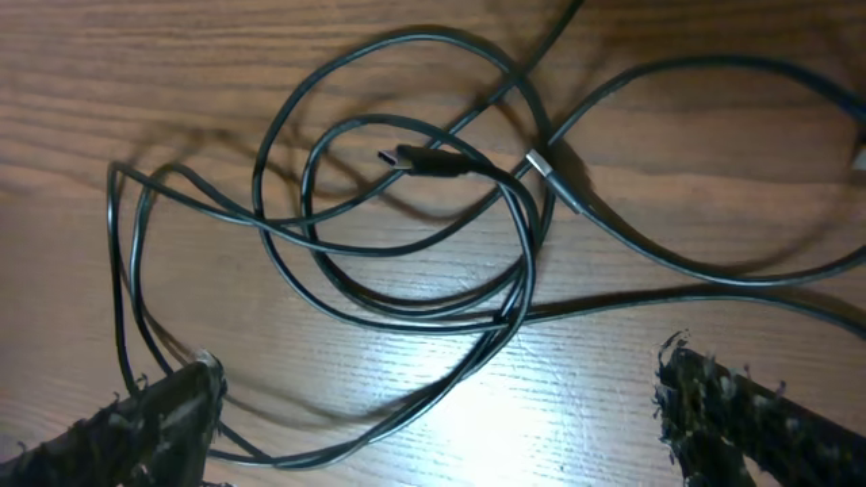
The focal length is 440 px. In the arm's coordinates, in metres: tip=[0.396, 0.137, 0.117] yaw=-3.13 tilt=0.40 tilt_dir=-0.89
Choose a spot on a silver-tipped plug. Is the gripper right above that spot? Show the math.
Silver-tipped plug: pixel (540, 167)
Spot straight below the gripper: (494, 285)
Offset right in the image ≈ 0.020 m
Offset up in the image ≈ 0.055 m
Image right, in the arm's axes = (cos(yaw), sin(yaw)) = (cos(-3.13), sin(-3.13)) = (-1.000, -0.012)
Image up, in the arm's axes = (-sin(yaw), cos(yaw)) = (0.012, -1.000)
Move = offset right * image right + offset up * image up = 0.020 * (-1.000, -0.012) + 0.055 * (0.012, -1.000) = (-0.019, -0.055) m
Goal = tip + move = (0.396, 0.137) + (-0.019, -0.055) = (0.377, 0.082) m
Length of the move = sqrt((-0.019)^2 + (-0.055)^2) = 0.058 m
Lined up (within 0.02 m)? 0.058 >= 0.02, so no
